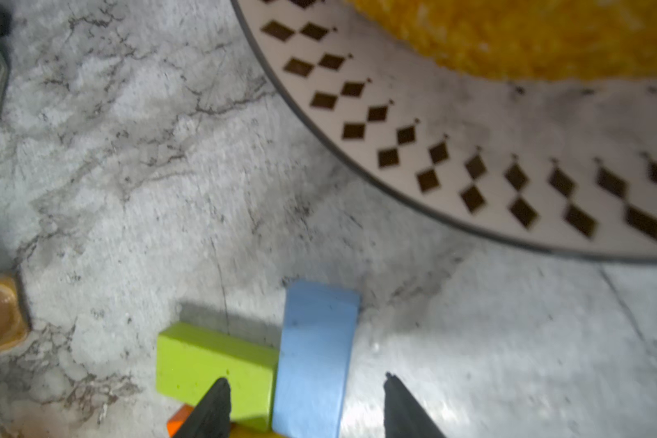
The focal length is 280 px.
wrist view, fingers at the blue block located at (321,308), up or down? Answer: That's a move up.
How far is the blue block located at (321,308) displaced sideways from the gripper fingers, in mm? Answer: 5 mm to the right.
From the wrist camera, does the green block located at (198,354) show up left or right of the gripper? Answer: Pretty sure it's left.
What's the remaining forward stroke to the green block located at (198,354), in mm? Answer: About 27 mm along the axis.
What's the forward offset of the blue block located at (321,308) from the fingertips along the tool axis, in mm? Answer: It's 21 mm.
